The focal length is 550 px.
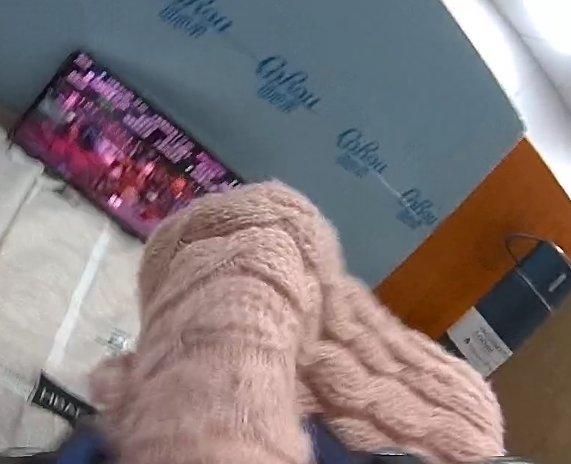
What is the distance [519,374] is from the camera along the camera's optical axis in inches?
25.04

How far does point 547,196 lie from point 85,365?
0.516 meters

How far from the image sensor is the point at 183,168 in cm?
34.8

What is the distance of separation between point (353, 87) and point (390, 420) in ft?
0.955

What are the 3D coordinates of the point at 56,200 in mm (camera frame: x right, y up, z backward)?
(-118, 18, -271)

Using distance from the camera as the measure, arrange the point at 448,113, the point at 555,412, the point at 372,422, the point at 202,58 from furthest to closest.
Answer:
the point at 555,412 → the point at 448,113 → the point at 202,58 → the point at 372,422

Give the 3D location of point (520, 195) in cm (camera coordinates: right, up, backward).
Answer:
(24.9, 4.3, -55.0)

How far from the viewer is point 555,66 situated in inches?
153.93

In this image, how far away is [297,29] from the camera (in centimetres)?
36.0

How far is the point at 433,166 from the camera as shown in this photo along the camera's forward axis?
46.1cm

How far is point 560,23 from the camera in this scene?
3270 millimetres

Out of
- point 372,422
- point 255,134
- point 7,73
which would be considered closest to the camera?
point 372,422

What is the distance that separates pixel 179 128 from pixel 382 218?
20.2 centimetres

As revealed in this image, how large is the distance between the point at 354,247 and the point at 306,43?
0.601 feet

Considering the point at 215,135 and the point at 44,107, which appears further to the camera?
the point at 215,135

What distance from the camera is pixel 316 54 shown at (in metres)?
0.374

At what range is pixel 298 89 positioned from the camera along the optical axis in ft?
1.259

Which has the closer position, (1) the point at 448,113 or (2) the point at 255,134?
(2) the point at 255,134

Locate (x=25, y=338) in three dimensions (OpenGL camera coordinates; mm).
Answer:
(-91, -37, -178)

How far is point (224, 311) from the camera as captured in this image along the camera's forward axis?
0.418 ft

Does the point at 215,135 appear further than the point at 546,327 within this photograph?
No

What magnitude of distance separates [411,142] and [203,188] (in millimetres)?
183

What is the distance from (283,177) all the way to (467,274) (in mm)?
267
